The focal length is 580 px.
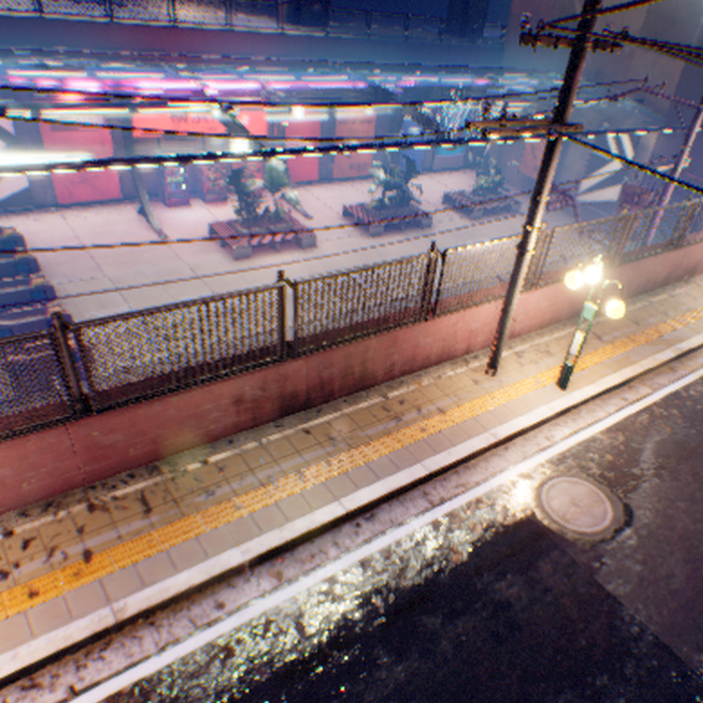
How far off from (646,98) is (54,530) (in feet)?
109

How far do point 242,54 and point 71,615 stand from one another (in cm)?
2827

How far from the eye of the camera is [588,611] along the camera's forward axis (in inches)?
253

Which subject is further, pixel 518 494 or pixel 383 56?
pixel 383 56

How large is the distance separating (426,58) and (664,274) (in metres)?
25.7

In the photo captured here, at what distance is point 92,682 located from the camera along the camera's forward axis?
567 cm

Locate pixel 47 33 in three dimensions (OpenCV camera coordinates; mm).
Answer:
(-11195, -11827, 25215)

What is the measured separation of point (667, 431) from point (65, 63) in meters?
22.4

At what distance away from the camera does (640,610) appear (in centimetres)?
647

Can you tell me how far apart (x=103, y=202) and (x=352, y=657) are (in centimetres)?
2761

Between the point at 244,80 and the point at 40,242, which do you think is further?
the point at 40,242

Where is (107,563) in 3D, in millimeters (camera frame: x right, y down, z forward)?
(-2635, 2373, 6562)

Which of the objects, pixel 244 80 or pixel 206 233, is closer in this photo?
pixel 244 80

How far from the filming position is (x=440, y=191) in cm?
3617

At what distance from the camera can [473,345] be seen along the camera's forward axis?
1043 cm

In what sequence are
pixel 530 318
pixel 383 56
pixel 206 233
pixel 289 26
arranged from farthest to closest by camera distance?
pixel 289 26, pixel 383 56, pixel 206 233, pixel 530 318

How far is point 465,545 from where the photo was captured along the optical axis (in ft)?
23.6

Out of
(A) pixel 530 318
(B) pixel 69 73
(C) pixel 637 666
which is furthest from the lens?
(B) pixel 69 73

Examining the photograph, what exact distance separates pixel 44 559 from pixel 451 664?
4577mm

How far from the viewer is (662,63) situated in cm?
2871

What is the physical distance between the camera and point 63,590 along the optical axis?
6.27m

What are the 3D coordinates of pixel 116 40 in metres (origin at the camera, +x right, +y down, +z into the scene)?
(-9.17, -12.32, 26.43)

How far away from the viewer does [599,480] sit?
27.3 feet
